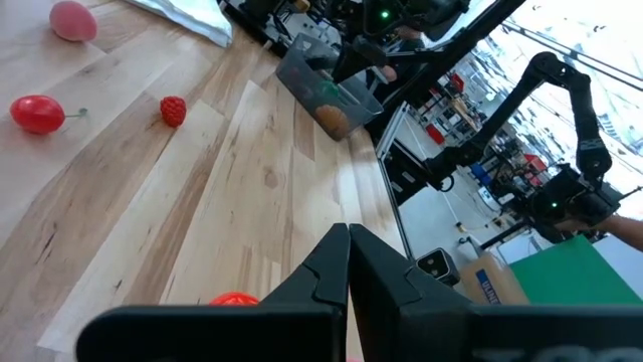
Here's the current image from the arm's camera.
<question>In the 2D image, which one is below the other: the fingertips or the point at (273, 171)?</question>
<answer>The fingertips</answer>
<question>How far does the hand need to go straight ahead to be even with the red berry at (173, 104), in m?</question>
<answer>Approximately 0.212 m</answer>
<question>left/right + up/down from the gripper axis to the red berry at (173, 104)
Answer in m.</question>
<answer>0.151 m left, then 0.022 m up</answer>
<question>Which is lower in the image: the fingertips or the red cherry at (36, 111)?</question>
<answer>The fingertips</answer>
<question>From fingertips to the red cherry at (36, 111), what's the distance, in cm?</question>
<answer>Approximately 21.9 cm</answer>
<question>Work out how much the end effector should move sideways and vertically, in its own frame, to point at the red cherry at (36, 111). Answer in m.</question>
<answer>0.189 m left, then 0.029 m up</answer>
